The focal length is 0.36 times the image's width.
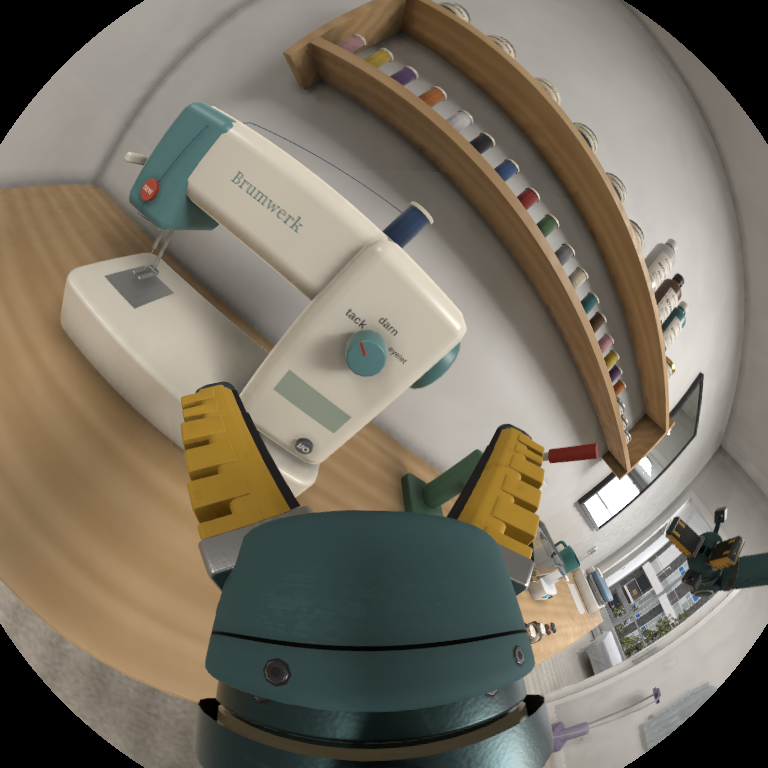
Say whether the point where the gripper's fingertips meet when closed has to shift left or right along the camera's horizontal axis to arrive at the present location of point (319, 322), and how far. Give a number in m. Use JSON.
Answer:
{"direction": "left", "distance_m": 0.042}

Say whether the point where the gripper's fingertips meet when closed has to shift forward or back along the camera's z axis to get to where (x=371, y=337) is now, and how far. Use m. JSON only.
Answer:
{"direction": "forward", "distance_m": 0.077}

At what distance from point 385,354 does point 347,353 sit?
0.03 meters

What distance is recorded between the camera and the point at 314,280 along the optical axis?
0.20 m

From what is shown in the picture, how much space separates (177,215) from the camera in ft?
0.54

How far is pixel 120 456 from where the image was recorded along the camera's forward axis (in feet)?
0.55

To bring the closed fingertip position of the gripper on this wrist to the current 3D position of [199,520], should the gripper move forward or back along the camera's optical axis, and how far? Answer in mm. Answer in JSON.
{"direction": "back", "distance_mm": 66}

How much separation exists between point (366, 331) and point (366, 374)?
3.2 centimetres

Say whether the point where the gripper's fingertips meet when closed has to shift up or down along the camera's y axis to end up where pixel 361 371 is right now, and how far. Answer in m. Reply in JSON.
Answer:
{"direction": "up", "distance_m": 0.031}

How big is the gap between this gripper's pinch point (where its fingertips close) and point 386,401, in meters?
0.12

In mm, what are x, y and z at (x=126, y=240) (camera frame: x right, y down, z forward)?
(-512, -285, 313)

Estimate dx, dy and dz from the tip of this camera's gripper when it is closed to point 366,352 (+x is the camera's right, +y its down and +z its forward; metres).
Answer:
(-0.005, -0.044, 0.075)

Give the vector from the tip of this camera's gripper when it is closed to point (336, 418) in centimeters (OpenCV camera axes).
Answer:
(-3.6, 0.9, 12.7)

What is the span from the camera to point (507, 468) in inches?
3.38

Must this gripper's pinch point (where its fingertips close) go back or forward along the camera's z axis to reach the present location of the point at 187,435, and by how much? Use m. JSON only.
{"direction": "back", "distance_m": 0.050}

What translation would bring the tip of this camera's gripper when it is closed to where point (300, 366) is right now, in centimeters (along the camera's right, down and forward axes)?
(-6.2, -3.6, 10.1)

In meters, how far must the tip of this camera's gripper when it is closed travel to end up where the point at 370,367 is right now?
0.09

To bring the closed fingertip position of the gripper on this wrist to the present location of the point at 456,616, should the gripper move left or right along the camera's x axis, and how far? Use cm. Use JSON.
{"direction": "right", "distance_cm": 1.7}

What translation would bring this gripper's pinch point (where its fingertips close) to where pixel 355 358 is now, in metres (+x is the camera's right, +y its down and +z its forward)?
(-0.013, -0.040, 0.077)

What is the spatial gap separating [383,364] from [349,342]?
0.099 feet
